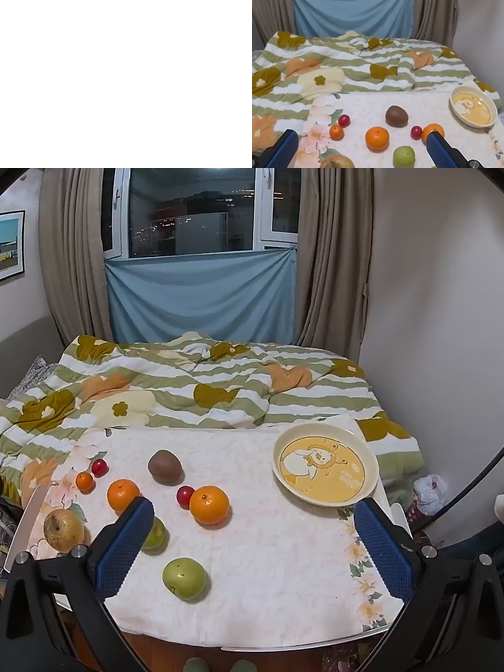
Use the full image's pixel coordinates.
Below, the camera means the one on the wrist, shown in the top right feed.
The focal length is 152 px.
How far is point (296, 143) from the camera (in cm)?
10.0
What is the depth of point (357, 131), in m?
0.397
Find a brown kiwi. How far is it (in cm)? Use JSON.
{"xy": [396, 115], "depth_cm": 39.3}
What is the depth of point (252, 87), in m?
0.786
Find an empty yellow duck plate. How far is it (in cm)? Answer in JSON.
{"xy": [473, 109], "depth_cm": 42.4}
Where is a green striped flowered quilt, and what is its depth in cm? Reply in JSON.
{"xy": [320, 75], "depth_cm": 86.6}
